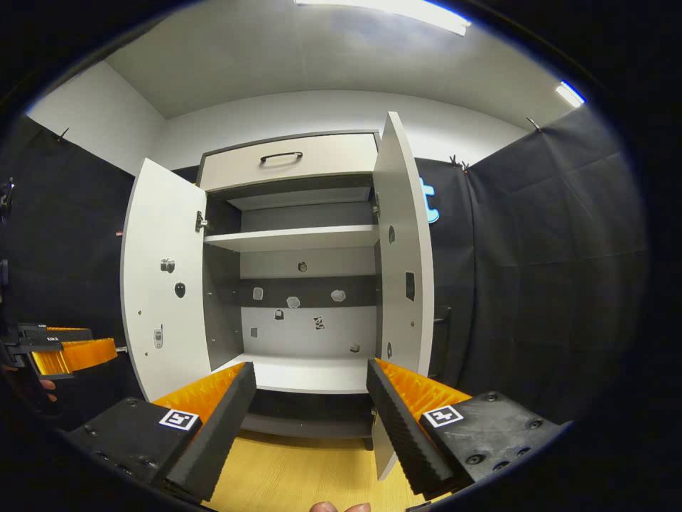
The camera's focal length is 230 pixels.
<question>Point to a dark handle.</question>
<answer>(x=281, y=156)</answer>
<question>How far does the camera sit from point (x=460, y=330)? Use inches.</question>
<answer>35.5 in</answer>
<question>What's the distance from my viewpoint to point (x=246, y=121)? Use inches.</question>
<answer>40.9 in</answer>
